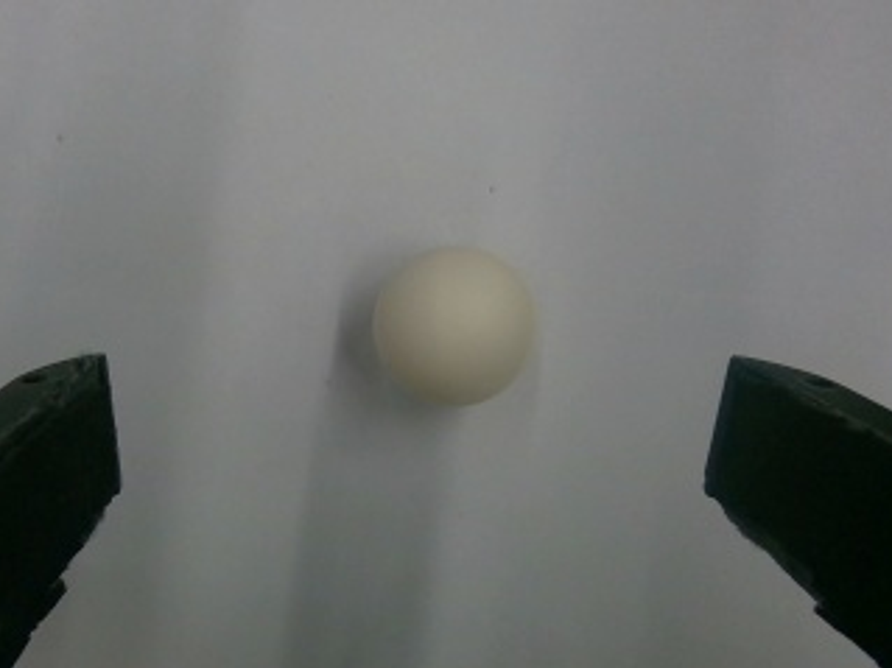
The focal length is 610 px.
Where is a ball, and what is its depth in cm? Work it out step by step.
Location: (454, 325)
Edge pixels: (376, 327), (535, 327)
Span in the image = 535 − 376 = 159 px
Physical span ≈ 3.9 cm
Distance = focal length × physical span / span in the image = 610 × 3.9 / 159 = 15.0 cm
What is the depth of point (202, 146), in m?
0.18
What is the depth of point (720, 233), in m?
0.18
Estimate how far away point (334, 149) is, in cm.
18.0
